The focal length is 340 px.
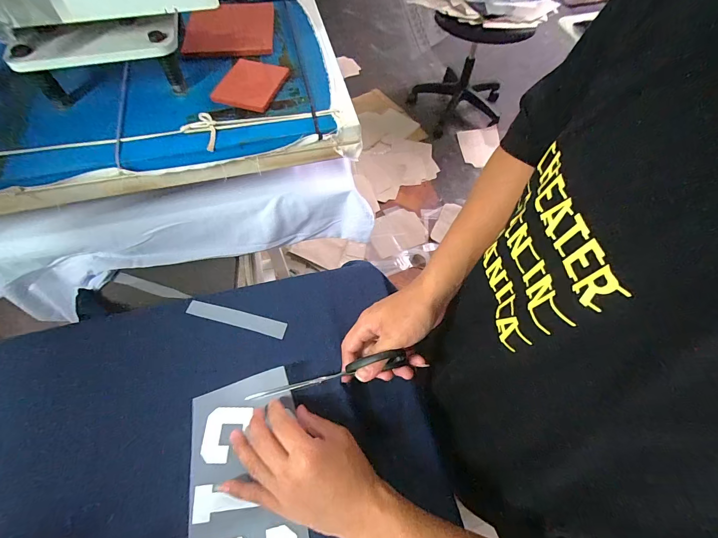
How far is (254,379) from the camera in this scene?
392mm

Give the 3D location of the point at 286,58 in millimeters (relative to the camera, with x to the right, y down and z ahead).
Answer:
(-111, -325, 518)

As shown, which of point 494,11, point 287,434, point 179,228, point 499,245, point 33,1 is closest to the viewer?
point 499,245

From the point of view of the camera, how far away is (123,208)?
1.655 ft

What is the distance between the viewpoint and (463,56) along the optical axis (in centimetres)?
208.2

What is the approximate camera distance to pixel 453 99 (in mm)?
1892

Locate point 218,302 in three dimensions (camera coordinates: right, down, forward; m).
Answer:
(-0.186, 0.044, 0.447)

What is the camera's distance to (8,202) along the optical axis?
409 millimetres

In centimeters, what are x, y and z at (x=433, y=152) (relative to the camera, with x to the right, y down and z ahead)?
(39.7, -62.1, 179.7)

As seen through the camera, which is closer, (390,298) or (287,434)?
(287,434)

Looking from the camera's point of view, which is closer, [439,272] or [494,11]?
[439,272]

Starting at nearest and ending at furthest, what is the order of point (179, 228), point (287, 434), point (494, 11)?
point (287, 434) < point (179, 228) < point (494, 11)

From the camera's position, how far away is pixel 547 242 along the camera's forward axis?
234 mm

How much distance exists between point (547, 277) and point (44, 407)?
0.527 meters

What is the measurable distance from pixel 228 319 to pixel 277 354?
8.2 cm

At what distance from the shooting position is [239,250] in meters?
0.578

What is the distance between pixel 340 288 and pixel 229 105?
29.0 centimetres

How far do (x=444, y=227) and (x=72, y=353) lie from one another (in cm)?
134.4

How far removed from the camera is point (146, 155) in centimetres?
41.6

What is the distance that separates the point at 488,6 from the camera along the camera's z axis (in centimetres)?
145.9

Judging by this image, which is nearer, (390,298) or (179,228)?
(390,298)

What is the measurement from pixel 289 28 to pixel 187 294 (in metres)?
0.462

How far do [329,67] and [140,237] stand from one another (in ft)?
1.291
